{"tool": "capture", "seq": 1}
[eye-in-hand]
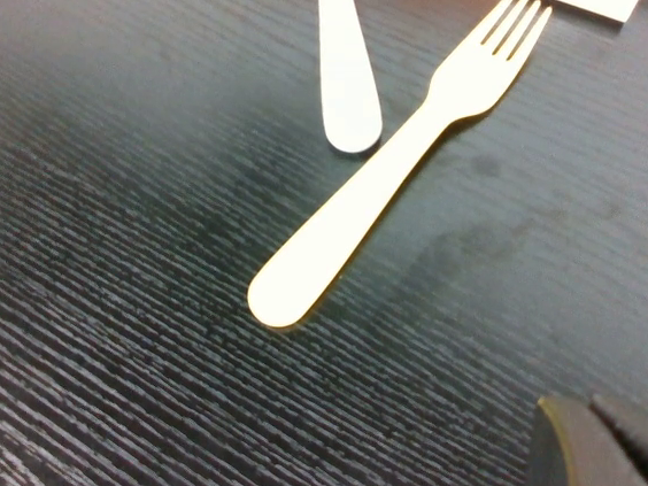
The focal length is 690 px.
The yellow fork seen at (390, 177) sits 27.5 centimetres from the camera.
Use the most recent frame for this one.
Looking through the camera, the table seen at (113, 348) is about 26.2 centimetres away.
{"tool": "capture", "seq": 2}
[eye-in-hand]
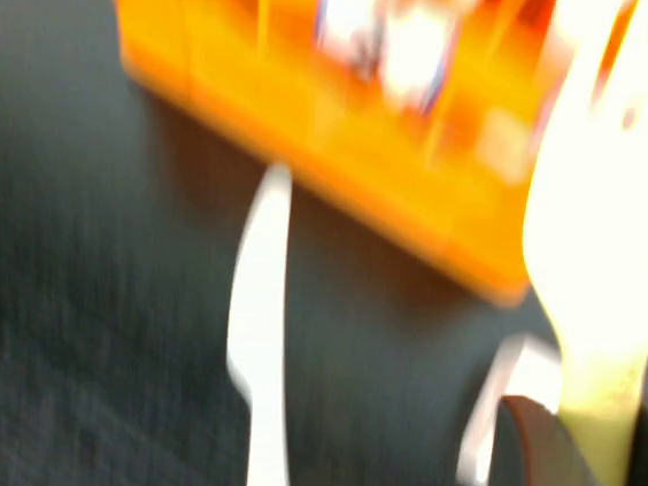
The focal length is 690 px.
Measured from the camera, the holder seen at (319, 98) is 27.4 centimetres away.
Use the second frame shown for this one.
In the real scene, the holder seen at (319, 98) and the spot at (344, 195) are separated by 5.4 centimetres, point to point.
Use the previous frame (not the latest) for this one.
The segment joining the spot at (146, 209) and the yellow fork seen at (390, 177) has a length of 9.9 centimetres.
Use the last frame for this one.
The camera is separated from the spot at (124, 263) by 29.2 centimetres.
